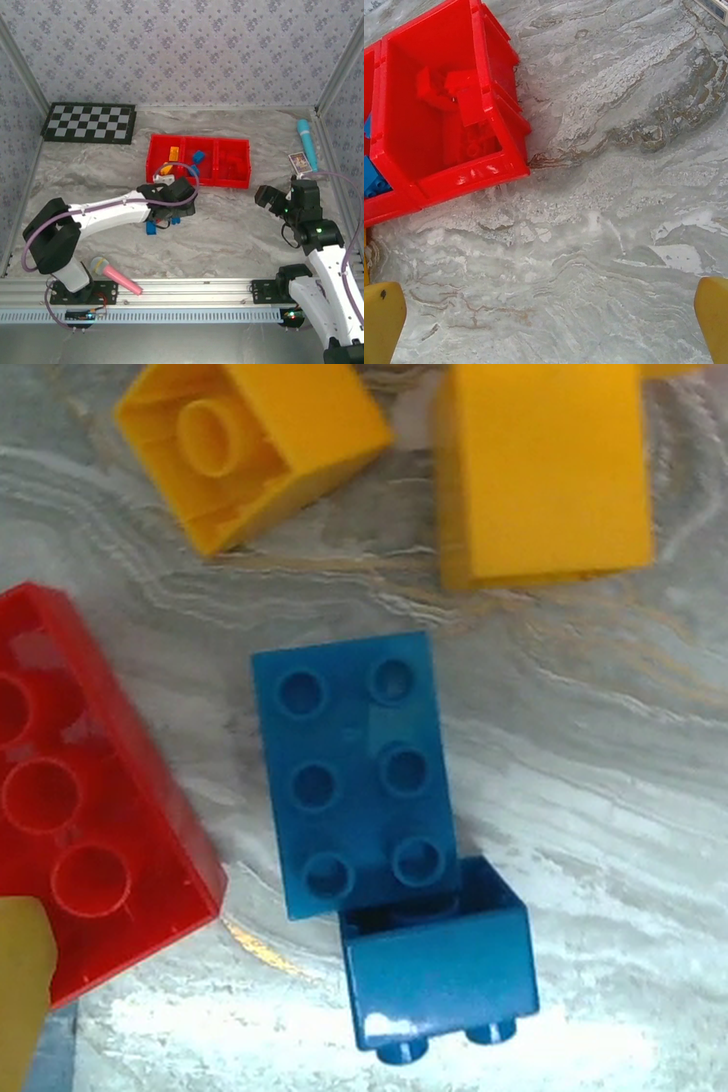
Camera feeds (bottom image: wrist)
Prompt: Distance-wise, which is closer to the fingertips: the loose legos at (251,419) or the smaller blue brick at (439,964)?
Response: The smaller blue brick.

